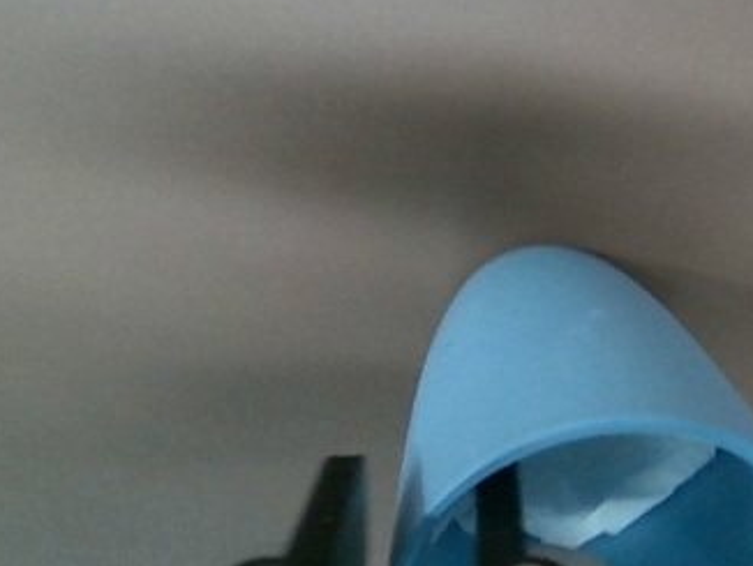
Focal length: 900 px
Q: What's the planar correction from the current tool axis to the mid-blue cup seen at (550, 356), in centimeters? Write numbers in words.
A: Two centimetres right, then three centimetres up.
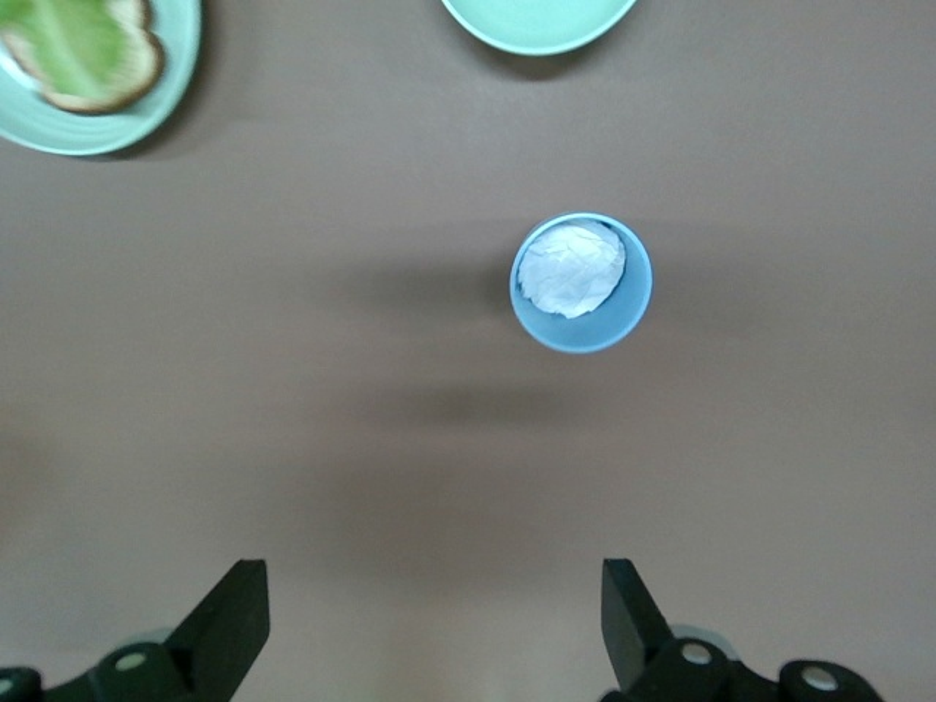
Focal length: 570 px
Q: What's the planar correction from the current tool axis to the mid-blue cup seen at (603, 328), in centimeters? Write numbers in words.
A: Nine centimetres right, then six centimetres up.
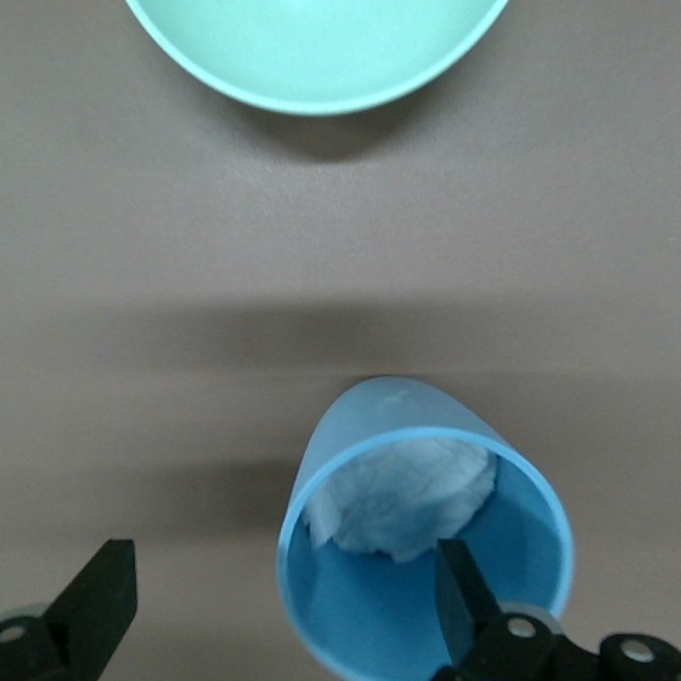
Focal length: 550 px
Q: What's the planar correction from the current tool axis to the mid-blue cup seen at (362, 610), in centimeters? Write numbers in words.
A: Two centimetres right, then three centimetres down.
